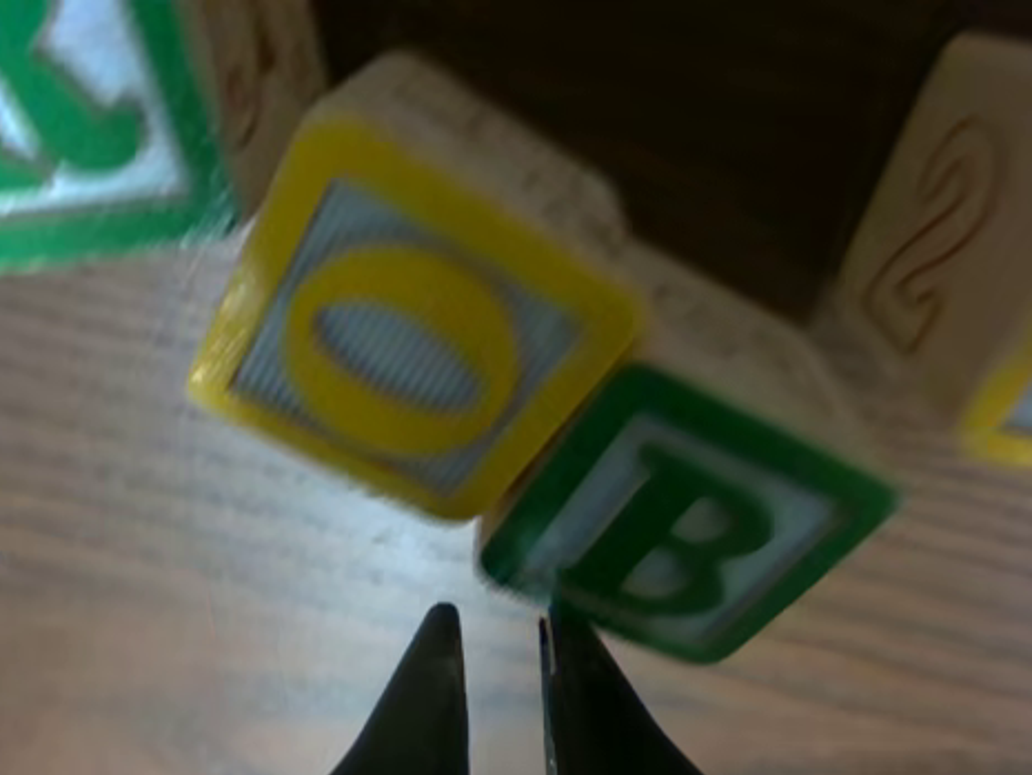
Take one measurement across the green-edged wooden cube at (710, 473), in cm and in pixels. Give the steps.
Real span ≈ 4.0 cm
Edges: (624, 635), (788, 327)
Span in the image = √((788 - 624)² + (635 - 327)²) = 349 px
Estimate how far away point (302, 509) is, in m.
0.110
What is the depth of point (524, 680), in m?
0.129
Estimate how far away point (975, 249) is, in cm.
6.1
